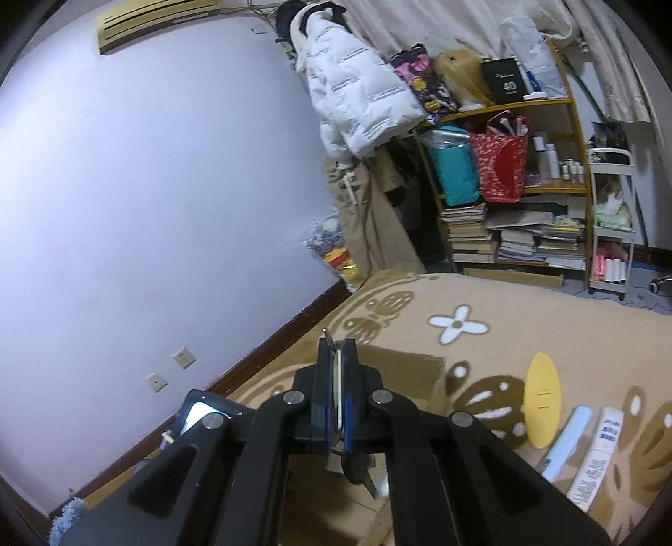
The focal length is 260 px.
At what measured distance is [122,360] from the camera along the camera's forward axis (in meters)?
0.892

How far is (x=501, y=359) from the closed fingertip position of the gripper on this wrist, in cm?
31.2

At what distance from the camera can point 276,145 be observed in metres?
1.207

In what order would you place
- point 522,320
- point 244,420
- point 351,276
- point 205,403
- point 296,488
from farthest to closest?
point 351,276
point 522,320
point 296,488
point 205,403
point 244,420

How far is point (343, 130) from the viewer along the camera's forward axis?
794 millimetres

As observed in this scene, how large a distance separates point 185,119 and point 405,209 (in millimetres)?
1190

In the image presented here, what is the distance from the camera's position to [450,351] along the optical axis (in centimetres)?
36.8

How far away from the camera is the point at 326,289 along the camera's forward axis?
4.904 feet

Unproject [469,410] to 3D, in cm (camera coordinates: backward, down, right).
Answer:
(-27.3, 17.2, 17.7)

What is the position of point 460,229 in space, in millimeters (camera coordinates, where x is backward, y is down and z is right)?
(-1028, -220, 556)

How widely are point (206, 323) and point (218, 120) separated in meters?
1.009

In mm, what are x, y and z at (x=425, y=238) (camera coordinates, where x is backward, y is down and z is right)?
(-1256, -206, 466)

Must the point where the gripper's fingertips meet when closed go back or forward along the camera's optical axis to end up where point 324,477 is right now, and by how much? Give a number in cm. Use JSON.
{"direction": "forward", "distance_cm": 13.8}

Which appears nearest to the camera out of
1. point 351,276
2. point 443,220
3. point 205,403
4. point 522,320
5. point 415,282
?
point 205,403

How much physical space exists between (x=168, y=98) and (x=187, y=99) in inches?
4.26

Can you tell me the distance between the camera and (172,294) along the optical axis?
1.029m

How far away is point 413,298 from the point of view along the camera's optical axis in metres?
0.536

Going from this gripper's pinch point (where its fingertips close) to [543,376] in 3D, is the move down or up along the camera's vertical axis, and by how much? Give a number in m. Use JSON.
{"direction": "down", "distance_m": 0.095}

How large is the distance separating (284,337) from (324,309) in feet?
0.930

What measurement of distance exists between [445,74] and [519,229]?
698 millimetres

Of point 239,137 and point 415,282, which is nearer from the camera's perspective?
point 415,282

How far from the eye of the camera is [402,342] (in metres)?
0.436

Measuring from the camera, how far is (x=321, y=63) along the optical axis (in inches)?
27.29

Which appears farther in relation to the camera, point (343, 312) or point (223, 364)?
point (223, 364)

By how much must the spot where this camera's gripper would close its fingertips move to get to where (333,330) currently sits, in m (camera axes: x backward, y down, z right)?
(-0.448, 0.078, -0.003)

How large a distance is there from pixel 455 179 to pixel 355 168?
42.9 cm

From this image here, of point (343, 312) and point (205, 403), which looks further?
point (343, 312)
